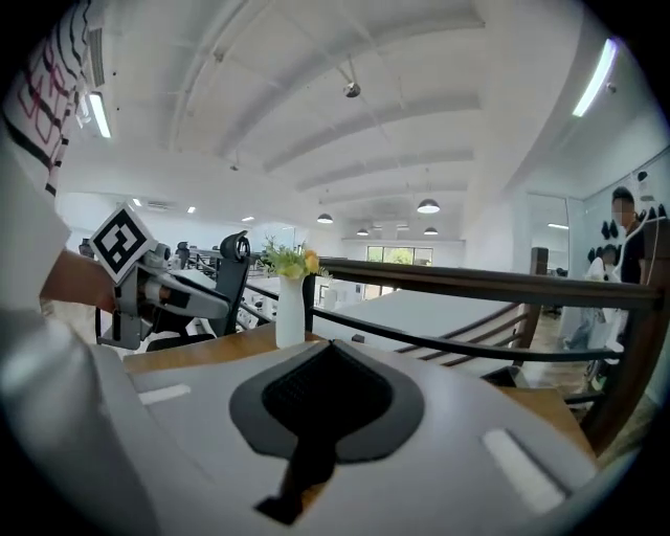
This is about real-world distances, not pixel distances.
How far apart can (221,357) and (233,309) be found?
0.35 metres

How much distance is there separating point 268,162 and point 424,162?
12.467ft

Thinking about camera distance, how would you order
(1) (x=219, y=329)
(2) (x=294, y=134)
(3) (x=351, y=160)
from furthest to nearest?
(3) (x=351, y=160), (2) (x=294, y=134), (1) (x=219, y=329)

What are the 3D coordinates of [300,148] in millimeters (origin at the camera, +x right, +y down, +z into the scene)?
(-736, -2662, 3128)

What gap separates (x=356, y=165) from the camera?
3.65m

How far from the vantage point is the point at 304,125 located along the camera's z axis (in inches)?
98.80

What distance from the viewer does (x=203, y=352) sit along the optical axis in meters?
0.37

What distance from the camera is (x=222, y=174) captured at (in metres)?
3.16

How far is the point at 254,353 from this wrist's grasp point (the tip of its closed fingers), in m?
0.46

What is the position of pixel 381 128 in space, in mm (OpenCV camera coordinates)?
(931, -2616, 2429)

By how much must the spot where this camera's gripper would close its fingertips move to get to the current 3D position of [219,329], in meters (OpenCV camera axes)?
(-0.610, 0.300, 0.611)

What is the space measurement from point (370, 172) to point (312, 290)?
12.796 ft

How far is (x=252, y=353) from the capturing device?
0.42 metres

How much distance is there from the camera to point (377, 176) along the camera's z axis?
149.68 inches

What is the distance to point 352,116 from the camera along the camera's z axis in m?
2.28

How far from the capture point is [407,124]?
2213mm

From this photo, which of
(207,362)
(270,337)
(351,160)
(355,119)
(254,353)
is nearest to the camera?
(207,362)

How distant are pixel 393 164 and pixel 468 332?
3747mm

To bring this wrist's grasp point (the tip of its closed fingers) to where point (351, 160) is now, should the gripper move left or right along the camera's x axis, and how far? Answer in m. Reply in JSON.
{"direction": "right", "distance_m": 0.451}

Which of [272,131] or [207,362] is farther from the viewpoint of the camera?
[272,131]

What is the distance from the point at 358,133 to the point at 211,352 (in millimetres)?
3806

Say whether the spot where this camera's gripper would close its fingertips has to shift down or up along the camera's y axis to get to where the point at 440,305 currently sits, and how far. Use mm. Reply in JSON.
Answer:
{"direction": "down", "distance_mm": 410}

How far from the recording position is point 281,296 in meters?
0.48

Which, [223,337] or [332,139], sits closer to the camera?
[223,337]

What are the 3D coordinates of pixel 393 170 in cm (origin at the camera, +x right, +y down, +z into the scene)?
(148.4, -233.1, 345.7)

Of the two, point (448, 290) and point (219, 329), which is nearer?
point (448, 290)

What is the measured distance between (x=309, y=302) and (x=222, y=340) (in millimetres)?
400
